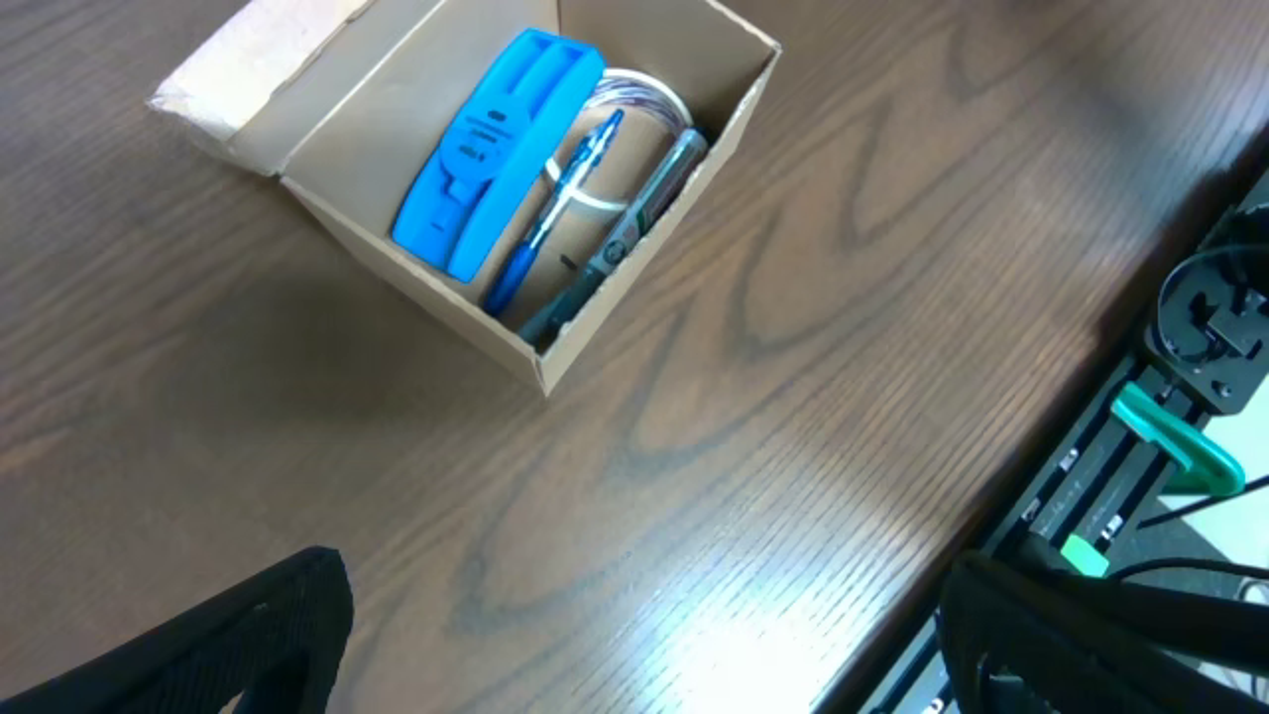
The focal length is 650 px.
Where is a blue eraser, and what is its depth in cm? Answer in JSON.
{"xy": [504, 135], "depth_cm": 33.9}
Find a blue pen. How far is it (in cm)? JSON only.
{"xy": [587, 155], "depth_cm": 36.6}
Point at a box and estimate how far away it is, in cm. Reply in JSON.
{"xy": [320, 129], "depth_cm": 27.0}
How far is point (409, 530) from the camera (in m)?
0.337
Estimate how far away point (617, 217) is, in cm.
38.0
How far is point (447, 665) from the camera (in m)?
0.324
